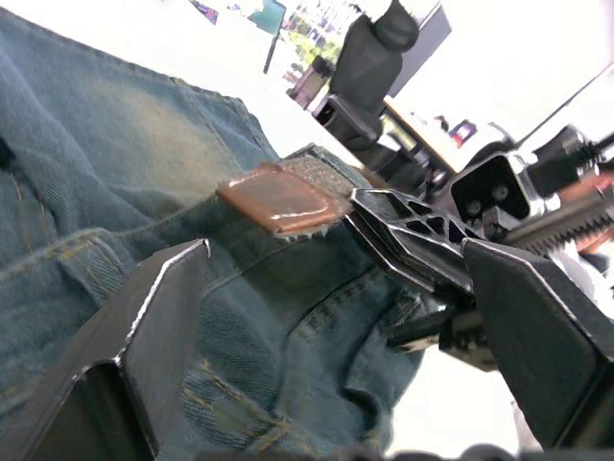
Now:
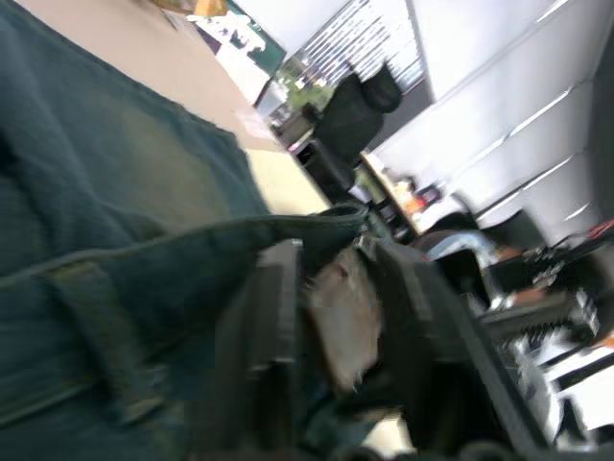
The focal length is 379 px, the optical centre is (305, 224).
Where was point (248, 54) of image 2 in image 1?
[249, 17]
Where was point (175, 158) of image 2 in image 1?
[181, 132]
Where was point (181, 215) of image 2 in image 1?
[195, 186]
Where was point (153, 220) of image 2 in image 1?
[165, 194]
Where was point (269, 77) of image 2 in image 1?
[273, 37]
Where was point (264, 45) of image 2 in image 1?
[262, 5]
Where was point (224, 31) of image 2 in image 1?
out of view
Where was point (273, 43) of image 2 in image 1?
[272, 1]
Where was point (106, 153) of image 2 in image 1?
[107, 136]
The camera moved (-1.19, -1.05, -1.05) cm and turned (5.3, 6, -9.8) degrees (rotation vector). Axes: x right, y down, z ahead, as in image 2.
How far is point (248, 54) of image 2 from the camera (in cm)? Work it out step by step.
In image 1: (249, 17)
Lens distortion: small
Corrected for the turn = (249, 17) rotated by (-5.3, -6, 9.8) degrees = (244, 48)
Shift in y = 48 - 54 = -6 px, too small to triangulate
Depth by eye ≈ 89.0 cm
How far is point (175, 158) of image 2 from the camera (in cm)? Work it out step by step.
In image 1: (181, 132)
Lens distortion: small
Corrected for the turn = (181, 132) rotated by (-5.3, -6, 9.8) degrees = (154, 142)
Shift in x = 154 - 175 = -21 px
Pixels from centre = 154 - 305 = -151 px
Depth = (focal length · move right - pixels from centre · move ahead) / shift = (379 · (-1.19) - (-151) · (-1.05)) / (-21) = (-451.01 - 158.55) / (-21) = -609.56 / (-21) = 29.0 cm
